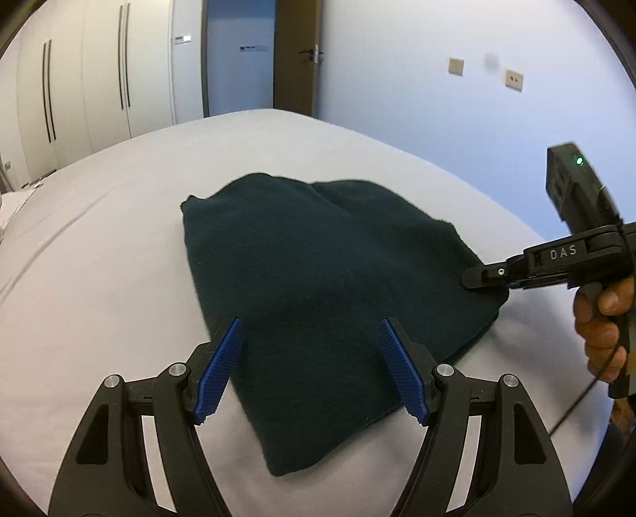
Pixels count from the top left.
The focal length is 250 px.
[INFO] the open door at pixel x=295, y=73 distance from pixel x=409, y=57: 1587 millimeters
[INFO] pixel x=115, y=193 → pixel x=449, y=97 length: 1736 millimeters
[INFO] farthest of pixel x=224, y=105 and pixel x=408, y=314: pixel x=224, y=105
